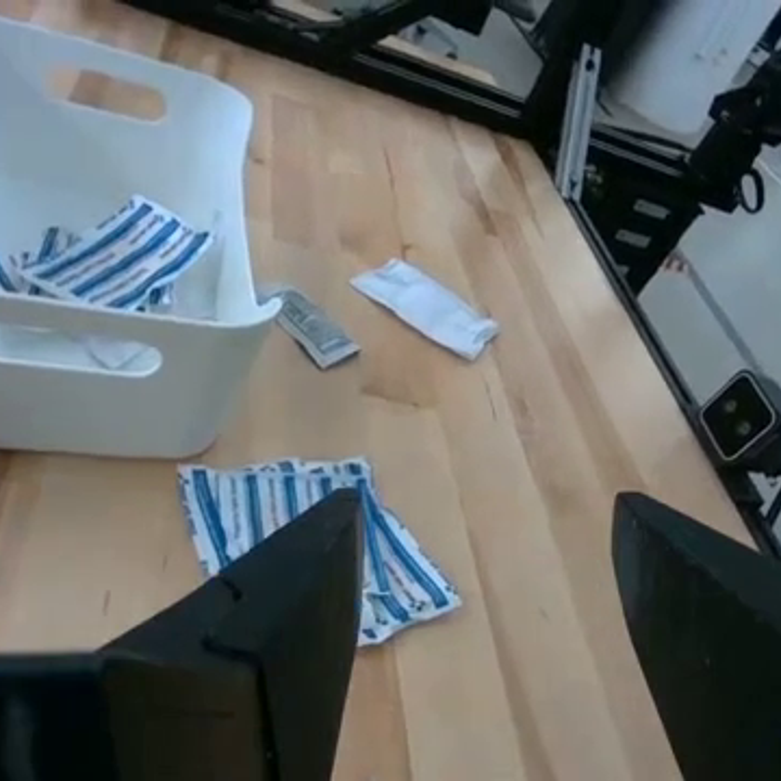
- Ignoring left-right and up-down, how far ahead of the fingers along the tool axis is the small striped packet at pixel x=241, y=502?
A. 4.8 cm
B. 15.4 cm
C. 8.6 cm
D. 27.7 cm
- B.
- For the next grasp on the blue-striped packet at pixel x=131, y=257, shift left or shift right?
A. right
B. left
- B.
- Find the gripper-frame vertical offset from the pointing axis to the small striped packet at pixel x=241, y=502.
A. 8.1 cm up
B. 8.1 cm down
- B.
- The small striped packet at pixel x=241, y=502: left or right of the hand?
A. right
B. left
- B.
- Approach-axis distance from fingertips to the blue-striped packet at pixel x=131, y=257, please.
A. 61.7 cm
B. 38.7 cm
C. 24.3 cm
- C.
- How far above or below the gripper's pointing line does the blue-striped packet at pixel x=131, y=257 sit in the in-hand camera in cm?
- 0.4 cm up
